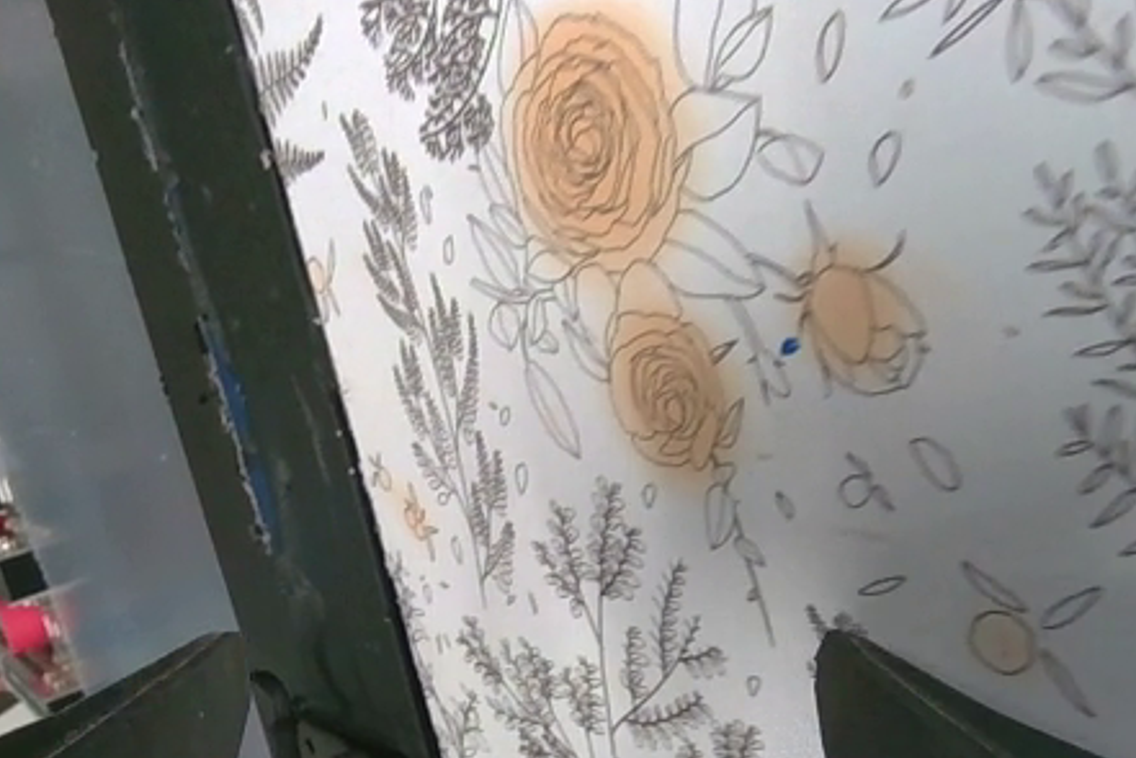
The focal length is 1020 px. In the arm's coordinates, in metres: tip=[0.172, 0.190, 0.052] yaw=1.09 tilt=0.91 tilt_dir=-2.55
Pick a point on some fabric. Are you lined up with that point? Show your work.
Fabric: pixel (799, 266)
Going straight down, the gripper lands at: (713, 562)
Gap right in the picture ≈ 0.012 m
Gap up in the picture ≈ 0.053 m
Picture right, in the arm's axes = (cos(yaw), sin(yaw)) = (cos(1.09), sin(1.09)) = (0.462, 0.887)
Picture up, in the arm's axes = (-sin(yaw), cos(yaw)) = (-0.887, 0.462)
Move = gap right · picture right + gap up · picture up = 0.012 · (0.462, 0.887) + 0.053 · (-0.887, 0.462) = (-0.041, 0.035) m
New position = tip + move = (0.172, 0.190) + (-0.041, 0.035) = (0.131, 0.225) m
Distance to move = √((-0.041)² + 0.035²) = 0.054 m
Lined up (within 0.02 m)? 0.054 ≥ 0.02, so no
